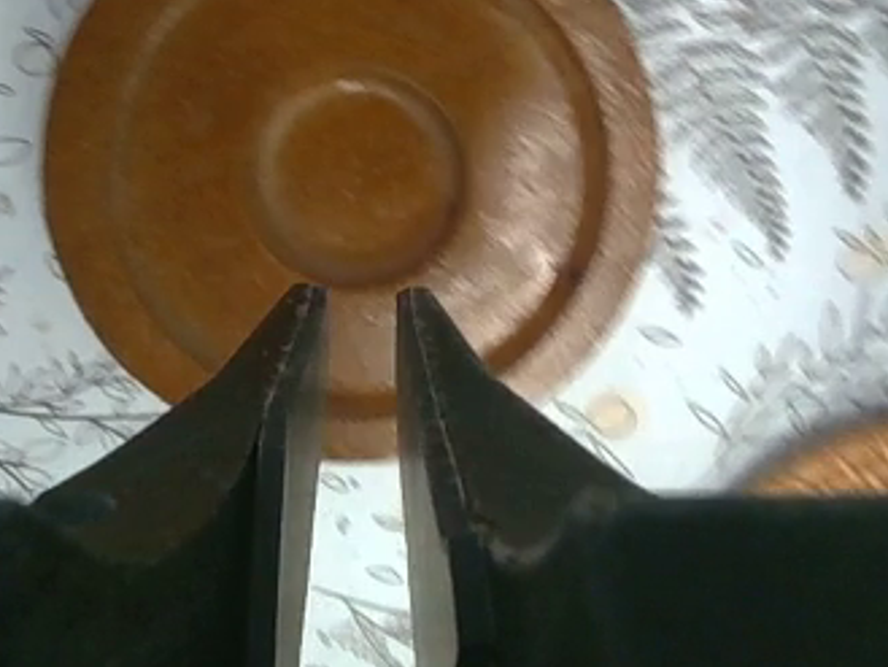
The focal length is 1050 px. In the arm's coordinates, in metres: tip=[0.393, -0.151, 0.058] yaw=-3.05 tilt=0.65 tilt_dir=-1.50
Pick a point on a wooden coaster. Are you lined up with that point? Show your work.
Wooden coaster: pixel (354, 82)
Where the gripper would land if lowered vertically: (356, 226)
Error right in the image ≈ 0.000 m
Error up in the image ≈ 0.026 m
Image right, in the arm's axes = (cos(yaw), sin(yaw)) = (cos(-3.05), sin(-3.05)) = (-0.996, -0.091)
Image up, in the arm's axes = (-sin(yaw), cos(yaw)) = (0.091, -0.996)
Move = error right · image right + error up · image up = 0.000 · (-0.996, -0.091) + 0.026 · (0.091, -0.996) = (0.002, -0.026) m
New position = tip + move = (0.393, -0.151) + (0.002, -0.026) = (0.395, -0.177) m
Distance to move = √(0.002² + (-0.026)²) = 0.026 m
Lined up (within 0.02 m)? 0.026 ≥ 0.02, so no
